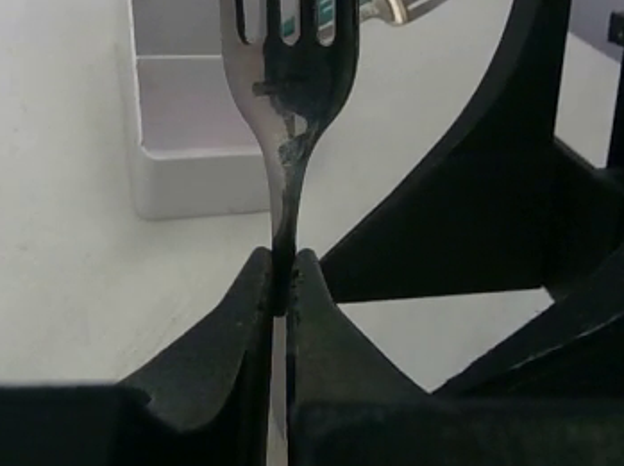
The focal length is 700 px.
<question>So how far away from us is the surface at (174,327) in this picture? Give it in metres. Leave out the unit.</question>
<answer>0.385</answer>
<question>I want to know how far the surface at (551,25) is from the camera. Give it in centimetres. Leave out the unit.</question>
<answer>20.0</answer>
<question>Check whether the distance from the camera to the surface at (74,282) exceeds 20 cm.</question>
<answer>Yes.</answer>
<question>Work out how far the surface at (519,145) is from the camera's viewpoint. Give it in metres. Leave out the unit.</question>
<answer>0.211</answer>
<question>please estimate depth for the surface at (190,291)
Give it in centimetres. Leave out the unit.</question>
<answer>39.6</answer>
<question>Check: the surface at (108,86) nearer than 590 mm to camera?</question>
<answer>Yes.</answer>
